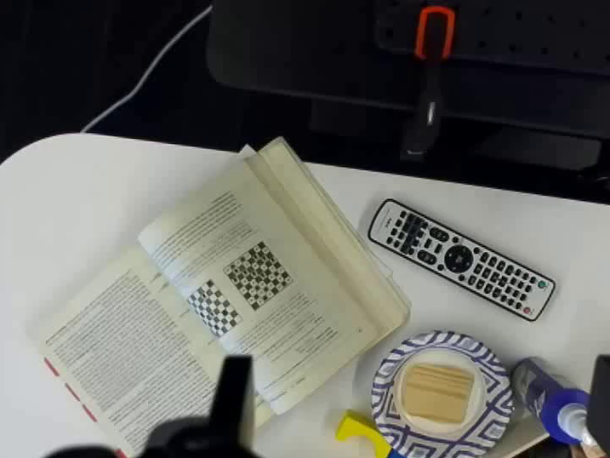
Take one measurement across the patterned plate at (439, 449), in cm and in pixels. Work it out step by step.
Actual size: about 14.7 cm
Edge pixels: (372, 399), (511, 399)
Size in pixels = 511 - 372 = 139 px
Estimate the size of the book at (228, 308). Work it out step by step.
Actual size: about 35.4 cm
Edge pixels: (89, 415), (345, 220)
Size in pixels = sqrt((345 - 89)^2 + (415 - 220)^2) = 322 px
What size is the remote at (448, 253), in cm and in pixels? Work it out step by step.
Actual size: about 21.0 cm
Edge pixels: (374, 216), (547, 303)
Size in pixels = sqrt((547 - 374)^2 + (303 - 216)^2) = 194 px
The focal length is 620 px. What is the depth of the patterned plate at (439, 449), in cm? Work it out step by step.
Distance = focal length * actual size / size in pixels = 620 * 14.7 / 139 = 65.6 cm
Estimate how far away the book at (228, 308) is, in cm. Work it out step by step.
Distance = focal length * actual size / size in pixels = 620 * 35.4 / 322 = 68.2 cm
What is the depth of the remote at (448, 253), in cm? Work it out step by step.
Distance = focal length * actual size / size in pixels = 620 * 21.0 / 194 = 67.1 cm
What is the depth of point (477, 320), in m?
0.70
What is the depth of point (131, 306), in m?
0.67
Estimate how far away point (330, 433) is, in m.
0.71
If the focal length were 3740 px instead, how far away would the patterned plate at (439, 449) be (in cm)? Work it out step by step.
Distance = focal length * actual size / size in pixels = 3740 * 14.7 / 139 = 395.5 cm
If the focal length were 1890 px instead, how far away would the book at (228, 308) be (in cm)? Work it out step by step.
Distance = focal length * actual size / size in pixels = 1890 * 35.4 / 322 = 207.8 cm
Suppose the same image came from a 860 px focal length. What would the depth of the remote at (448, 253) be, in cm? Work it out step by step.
Distance = focal length * actual size / size in pixels = 860 * 21.0 / 194 = 93.1 cm
